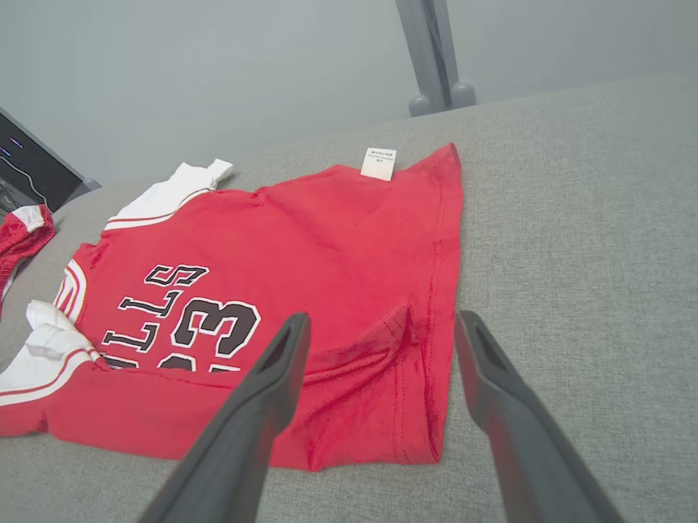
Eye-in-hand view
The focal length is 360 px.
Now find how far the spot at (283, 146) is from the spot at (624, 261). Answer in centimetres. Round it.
37 cm
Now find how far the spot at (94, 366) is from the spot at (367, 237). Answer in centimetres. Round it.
23 cm
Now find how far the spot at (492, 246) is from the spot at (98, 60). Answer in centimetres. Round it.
85 cm
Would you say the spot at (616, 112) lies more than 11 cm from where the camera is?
yes
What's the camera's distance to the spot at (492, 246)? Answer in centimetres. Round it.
22 cm
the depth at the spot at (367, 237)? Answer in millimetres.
260 mm
